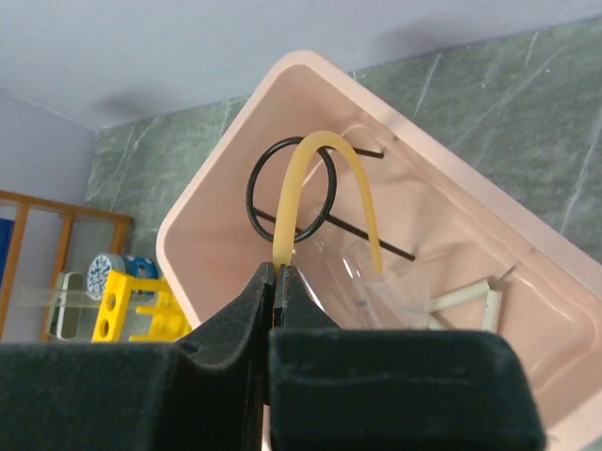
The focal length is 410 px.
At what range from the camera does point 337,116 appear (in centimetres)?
36.3

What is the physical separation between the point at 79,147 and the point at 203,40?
44.4 cm

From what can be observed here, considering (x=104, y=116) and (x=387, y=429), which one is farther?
(x=104, y=116)

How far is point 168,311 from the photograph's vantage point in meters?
0.50

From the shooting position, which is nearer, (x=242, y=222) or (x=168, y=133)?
(x=242, y=222)

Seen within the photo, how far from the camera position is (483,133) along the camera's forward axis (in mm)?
356

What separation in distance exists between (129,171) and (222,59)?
0.30 metres

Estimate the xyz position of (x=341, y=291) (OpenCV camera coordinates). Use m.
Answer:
(0.040, 0.065, 0.401)

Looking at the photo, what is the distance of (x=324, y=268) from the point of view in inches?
16.40

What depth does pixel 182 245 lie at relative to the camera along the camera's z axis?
356mm

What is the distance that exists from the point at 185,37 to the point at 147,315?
0.34 metres

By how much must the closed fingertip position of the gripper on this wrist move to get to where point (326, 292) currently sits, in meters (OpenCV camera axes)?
(0.033, 0.049, 0.261)

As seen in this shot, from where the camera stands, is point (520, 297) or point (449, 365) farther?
point (520, 297)

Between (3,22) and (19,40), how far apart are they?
0.04 m

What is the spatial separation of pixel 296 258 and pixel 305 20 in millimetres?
235

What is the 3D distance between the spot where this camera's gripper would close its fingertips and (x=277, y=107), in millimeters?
209

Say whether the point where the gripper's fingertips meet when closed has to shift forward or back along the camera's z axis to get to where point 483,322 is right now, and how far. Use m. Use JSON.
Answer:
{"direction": "forward", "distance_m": 0.172}

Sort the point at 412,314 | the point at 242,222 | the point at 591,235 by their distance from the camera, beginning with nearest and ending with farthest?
the point at 591,235 < the point at 412,314 < the point at 242,222

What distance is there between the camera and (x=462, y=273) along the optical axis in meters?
0.34

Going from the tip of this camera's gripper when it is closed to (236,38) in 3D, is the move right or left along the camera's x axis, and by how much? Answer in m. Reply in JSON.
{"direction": "left", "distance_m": 0.060}

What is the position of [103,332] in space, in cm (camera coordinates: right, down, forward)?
(-23.4, 12.7, 48.0)

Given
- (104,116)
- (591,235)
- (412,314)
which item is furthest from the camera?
(104,116)

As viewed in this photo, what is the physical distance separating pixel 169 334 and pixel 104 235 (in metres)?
0.26

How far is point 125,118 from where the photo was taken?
69.0 cm

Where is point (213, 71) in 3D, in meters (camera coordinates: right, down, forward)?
(-0.106, -0.187, 0.493)

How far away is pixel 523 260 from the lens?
0.31 m

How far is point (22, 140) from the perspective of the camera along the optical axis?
672mm
